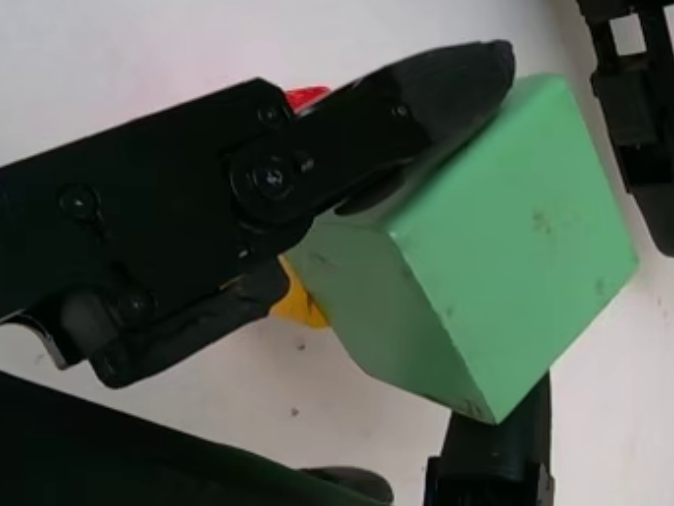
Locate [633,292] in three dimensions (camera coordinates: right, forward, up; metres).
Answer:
(0.150, 0.387, -0.020)

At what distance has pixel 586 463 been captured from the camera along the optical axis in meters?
0.383

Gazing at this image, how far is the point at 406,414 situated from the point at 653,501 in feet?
0.624

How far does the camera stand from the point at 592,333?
1.227 ft

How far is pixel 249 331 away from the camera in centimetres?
27.8

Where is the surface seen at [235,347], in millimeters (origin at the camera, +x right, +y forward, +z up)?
(-36, 276, -34)

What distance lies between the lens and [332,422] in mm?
301

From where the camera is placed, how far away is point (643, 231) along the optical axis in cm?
38.3

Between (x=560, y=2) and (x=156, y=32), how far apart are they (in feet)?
0.588

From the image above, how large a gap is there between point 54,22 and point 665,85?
22.4cm

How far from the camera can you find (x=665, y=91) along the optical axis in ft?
1.010

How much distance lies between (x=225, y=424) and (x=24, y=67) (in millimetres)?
134

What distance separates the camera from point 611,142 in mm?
329

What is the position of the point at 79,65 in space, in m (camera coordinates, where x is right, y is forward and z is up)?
(-0.077, 0.240, 0.056)

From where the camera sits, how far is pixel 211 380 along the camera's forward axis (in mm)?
273

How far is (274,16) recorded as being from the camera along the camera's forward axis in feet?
0.890
